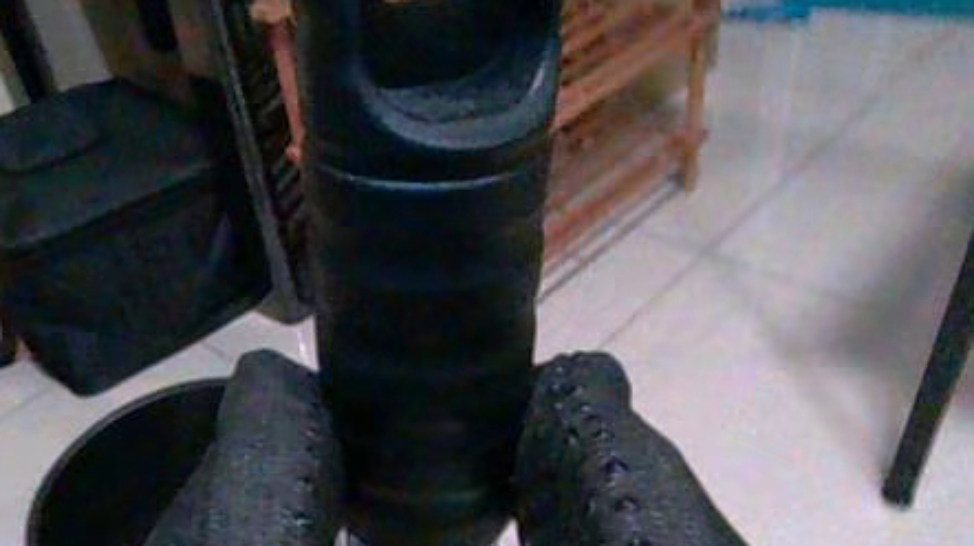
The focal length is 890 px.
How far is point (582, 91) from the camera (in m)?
1.056
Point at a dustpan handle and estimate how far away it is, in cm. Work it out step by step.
Position in the image: (424, 243)
Edges: (306, 172), (546, 181)
Size in pixels = sqrt((546 - 306)^2 + (181 - 172)^2) = 240 px
True size ≈ 2.1 cm
Distance = focal length * true size / size in pixels = 890 * 2.1 / 240 = 7.8 cm
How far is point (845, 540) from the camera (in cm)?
83.0
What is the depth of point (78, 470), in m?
0.743
